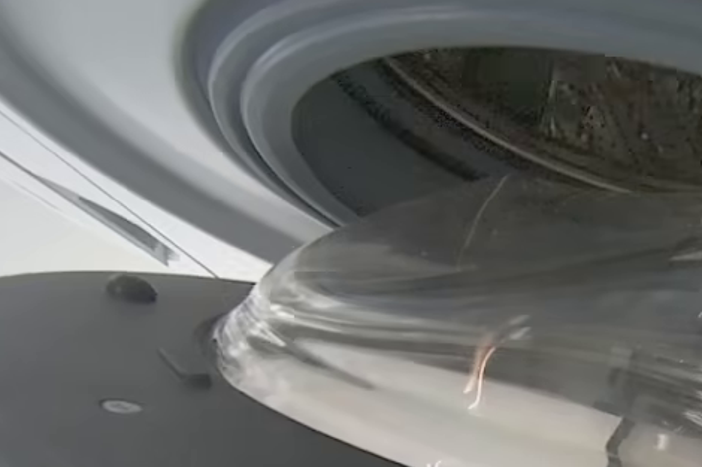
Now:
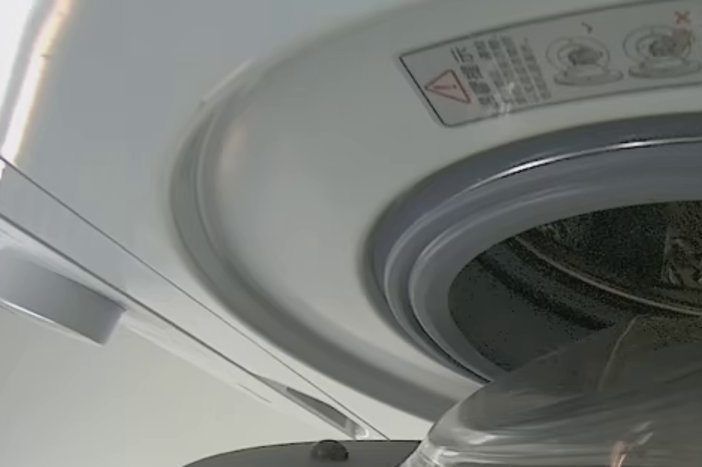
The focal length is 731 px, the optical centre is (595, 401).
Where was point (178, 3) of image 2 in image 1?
out of view
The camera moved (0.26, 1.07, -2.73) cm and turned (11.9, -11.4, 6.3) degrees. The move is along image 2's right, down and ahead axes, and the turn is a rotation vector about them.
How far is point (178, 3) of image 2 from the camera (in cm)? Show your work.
In image 1: out of view, so can't triangulate
Depth by eye ≈ 14.4 cm
